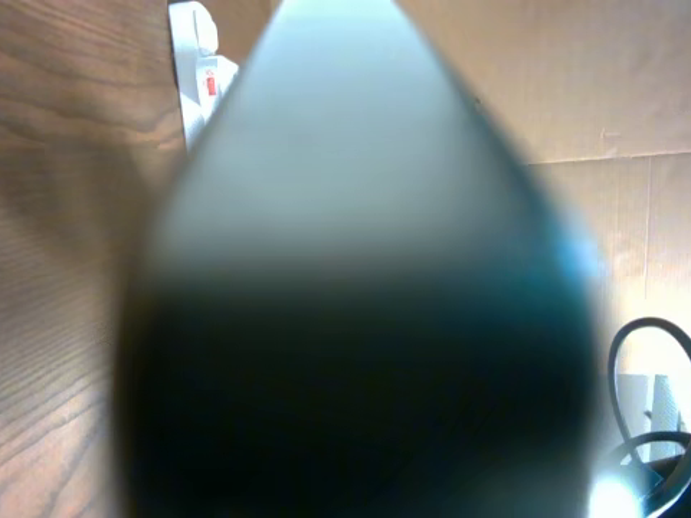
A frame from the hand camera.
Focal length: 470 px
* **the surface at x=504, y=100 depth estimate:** 0.88 meters.
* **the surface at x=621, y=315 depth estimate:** 0.90 meters.
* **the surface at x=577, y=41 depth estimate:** 0.83 meters.
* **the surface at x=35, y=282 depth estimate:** 0.27 meters.
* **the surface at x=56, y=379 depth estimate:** 0.29 meters.
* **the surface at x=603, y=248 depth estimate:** 0.89 meters.
